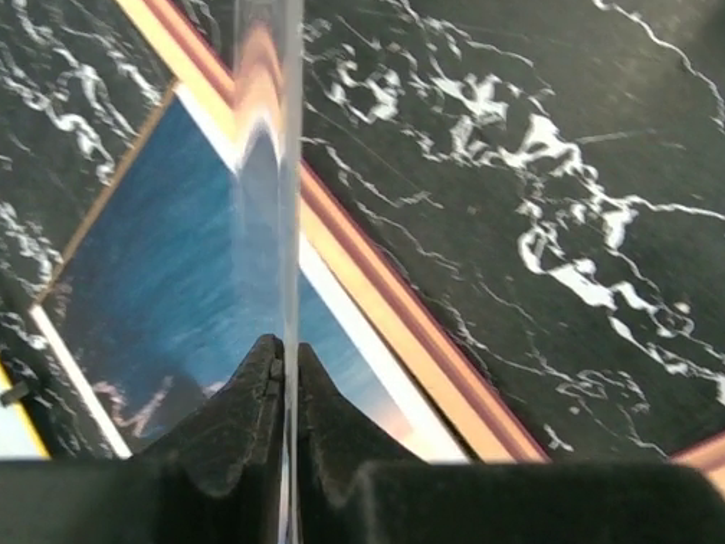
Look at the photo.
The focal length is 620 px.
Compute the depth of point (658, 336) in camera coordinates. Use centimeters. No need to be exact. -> around 29 centimeters
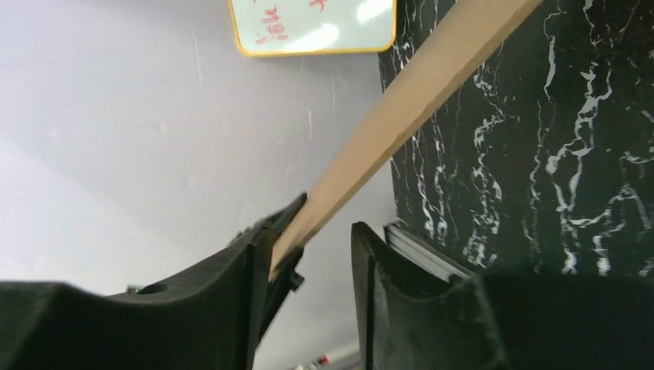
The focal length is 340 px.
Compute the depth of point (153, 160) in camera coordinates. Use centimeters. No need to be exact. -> around 59 centimeters
